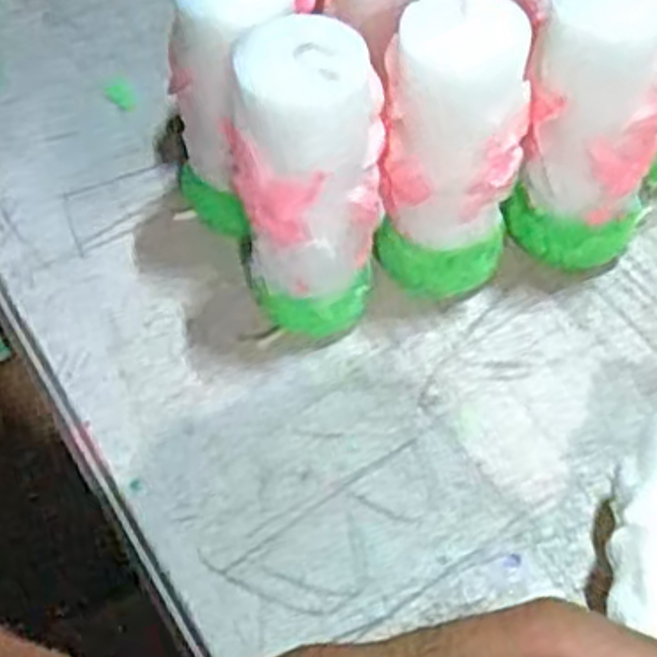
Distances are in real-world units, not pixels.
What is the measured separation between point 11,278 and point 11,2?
0.15 meters

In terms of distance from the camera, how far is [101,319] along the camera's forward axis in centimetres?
36.3

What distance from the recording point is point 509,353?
0.35 m

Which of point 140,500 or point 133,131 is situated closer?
point 140,500

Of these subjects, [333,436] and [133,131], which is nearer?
[333,436]

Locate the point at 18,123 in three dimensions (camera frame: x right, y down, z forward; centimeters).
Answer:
(-12.4, -8.2, 41.1)

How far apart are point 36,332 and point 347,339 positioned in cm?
10.7

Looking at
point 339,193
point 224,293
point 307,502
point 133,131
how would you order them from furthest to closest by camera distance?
point 133,131
point 224,293
point 307,502
point 339,193

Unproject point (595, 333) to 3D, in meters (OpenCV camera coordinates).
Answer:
(0.088, 0.001, 0.353)

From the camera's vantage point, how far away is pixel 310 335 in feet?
1.15

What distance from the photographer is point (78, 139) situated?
40.4 centimetres

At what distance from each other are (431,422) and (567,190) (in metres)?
0.09

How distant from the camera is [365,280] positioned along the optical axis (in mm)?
340

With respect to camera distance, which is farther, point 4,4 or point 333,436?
point 4,4

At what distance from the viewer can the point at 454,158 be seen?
306 mm

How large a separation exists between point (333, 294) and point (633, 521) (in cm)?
10.8

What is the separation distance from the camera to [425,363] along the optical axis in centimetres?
34.8

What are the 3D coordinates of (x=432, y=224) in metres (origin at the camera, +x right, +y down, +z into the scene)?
(0.033, -0.033, 0.329)

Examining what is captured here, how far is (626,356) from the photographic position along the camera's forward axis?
34.9 centimetres

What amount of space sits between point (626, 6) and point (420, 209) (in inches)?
3.35

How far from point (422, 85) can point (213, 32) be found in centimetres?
6.2

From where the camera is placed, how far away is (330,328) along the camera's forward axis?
13.60 inches

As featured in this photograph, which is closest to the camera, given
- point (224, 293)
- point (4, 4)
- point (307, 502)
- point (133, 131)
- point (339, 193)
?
point (339, 193)
